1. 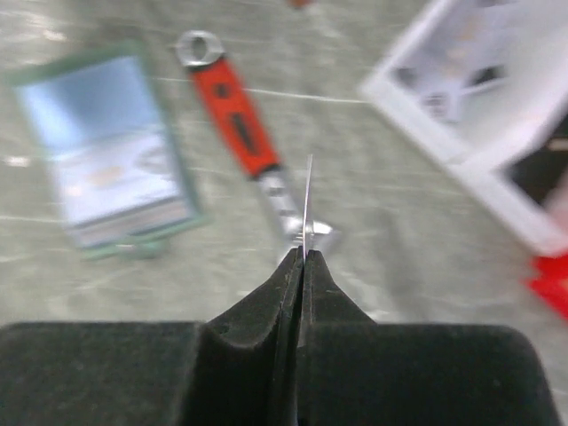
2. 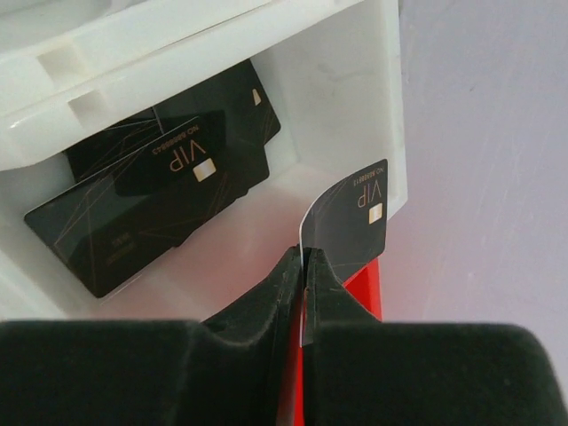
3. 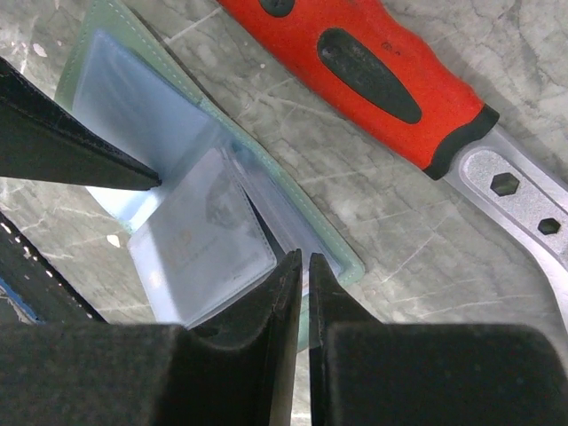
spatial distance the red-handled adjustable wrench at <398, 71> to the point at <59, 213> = 22.7 cm
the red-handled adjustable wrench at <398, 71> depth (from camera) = 11.6 cm
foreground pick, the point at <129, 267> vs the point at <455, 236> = The point at <455, 236>
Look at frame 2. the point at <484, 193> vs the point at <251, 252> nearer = The point at <251, 252>
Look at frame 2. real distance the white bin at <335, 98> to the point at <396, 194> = 6.0 cm
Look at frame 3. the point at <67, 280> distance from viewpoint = 28.4 cm
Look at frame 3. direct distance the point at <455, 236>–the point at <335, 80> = 7.6 cm
